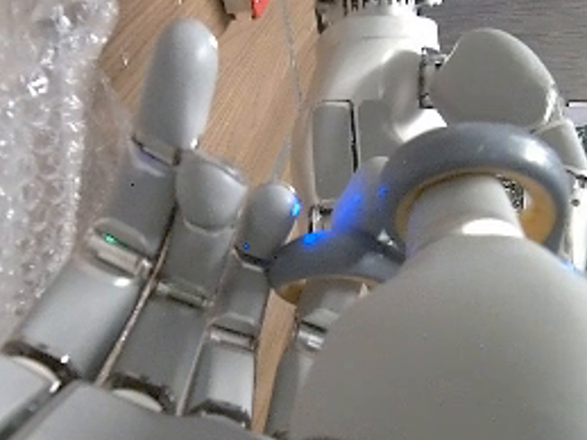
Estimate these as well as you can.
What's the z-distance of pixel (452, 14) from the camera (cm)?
191.4 centimetres
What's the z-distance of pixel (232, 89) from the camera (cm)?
53.1 centimetres
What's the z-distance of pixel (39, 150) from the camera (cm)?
17.8 centimetres
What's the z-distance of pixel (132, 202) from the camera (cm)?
11.4 centimetres
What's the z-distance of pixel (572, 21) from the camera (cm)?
182.4 centimetres
